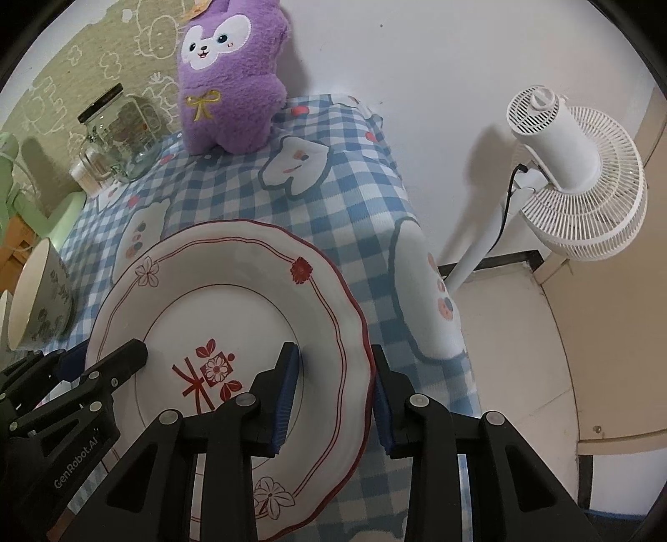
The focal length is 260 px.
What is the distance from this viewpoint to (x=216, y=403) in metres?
0.118

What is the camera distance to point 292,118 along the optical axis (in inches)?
10.33

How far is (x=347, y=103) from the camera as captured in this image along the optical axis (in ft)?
0.899

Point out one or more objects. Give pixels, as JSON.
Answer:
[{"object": "white fan", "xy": [571, 175]}]

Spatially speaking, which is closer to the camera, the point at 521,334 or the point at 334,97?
the point at 334,97

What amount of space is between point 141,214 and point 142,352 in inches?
6.90

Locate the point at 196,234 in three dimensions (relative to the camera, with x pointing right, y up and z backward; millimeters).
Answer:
(-84, 32, -142)

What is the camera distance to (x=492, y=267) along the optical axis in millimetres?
950

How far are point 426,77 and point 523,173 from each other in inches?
8.16

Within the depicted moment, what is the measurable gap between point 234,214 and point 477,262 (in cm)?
48.4

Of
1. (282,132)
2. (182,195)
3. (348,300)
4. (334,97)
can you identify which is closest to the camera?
(348,300)

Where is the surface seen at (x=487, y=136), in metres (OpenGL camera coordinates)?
(0.310, 0.296, -0.376)

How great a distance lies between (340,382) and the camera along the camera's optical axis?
0.323 ft

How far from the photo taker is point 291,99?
0.283 meters

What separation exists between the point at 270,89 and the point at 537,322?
3.855 feet

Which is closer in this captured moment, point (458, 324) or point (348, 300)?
point (348, 300)

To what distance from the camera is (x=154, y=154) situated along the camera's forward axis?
25.9cm

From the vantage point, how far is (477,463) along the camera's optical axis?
0.058 metres
